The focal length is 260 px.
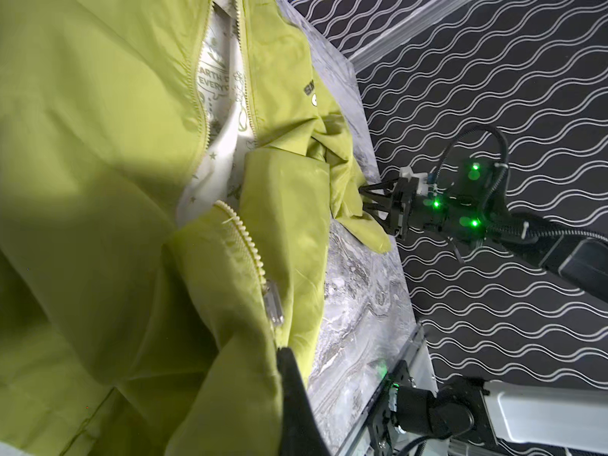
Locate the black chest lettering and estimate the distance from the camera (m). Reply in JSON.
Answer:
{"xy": [309, 88], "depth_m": 0.343}

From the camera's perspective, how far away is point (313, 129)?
0.337m

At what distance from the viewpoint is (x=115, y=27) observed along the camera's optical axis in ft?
0.528

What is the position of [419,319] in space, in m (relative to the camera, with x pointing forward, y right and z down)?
(0.726, 0.300, 0.226)

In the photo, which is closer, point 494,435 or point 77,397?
point 77,397

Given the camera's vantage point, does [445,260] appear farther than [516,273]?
Yes

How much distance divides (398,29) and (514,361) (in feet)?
2.626

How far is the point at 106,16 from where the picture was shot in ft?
0.512

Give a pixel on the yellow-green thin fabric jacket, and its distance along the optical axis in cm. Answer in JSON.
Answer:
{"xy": [76, 158], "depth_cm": 12.9}

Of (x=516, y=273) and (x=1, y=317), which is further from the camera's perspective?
(x=516, y=273)

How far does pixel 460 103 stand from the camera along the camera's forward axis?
65.9 cm

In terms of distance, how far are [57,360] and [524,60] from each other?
2.868 feet

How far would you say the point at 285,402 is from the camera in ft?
0.256

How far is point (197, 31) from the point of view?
228 mm

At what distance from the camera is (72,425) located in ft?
0.454

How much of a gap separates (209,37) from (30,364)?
305 millimetres

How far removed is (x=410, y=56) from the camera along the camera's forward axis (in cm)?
71.5

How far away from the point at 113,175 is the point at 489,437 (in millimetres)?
530

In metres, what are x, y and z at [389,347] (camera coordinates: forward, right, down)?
(0.540, 0.165, 0.221)
